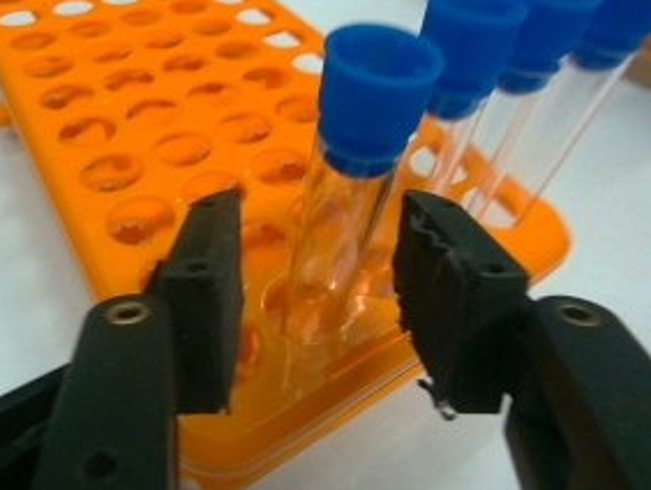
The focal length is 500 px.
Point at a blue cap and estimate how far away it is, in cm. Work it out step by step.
Pixel: (365, 45)
Edge pixels: (368, 175), (387, 29)
Apparent size = sqrt((387 - 368)**2 + (175 - 29)**2) = 147 px
Physical size ~ 2.1 cm
Distance = focal length * physical size / apparent size = 500 * 2.1 / 147 = 7.1 cm
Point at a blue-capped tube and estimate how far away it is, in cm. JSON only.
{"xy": [338, 220], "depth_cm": 8.8}
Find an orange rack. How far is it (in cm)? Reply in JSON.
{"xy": [158, 65], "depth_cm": 18.9}
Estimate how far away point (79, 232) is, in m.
0.13
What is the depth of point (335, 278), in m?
0.10
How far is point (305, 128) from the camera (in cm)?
16.6
